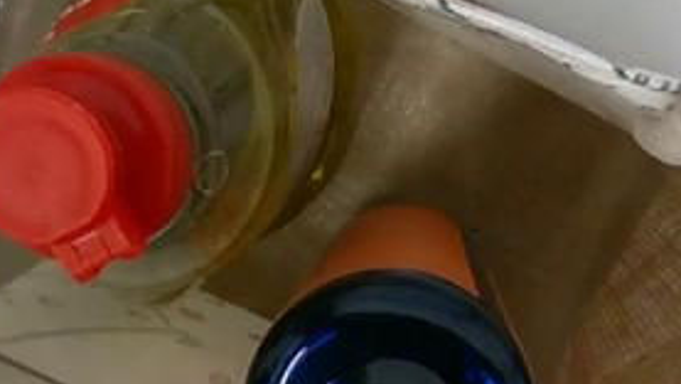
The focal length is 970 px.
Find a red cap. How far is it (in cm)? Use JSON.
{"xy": [74, 153], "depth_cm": 12.5}
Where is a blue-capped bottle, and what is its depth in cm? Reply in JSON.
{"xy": [392, 355], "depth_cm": 17.2}
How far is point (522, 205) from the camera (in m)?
0.328
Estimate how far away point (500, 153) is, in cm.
32.4
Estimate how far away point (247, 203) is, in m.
0.173
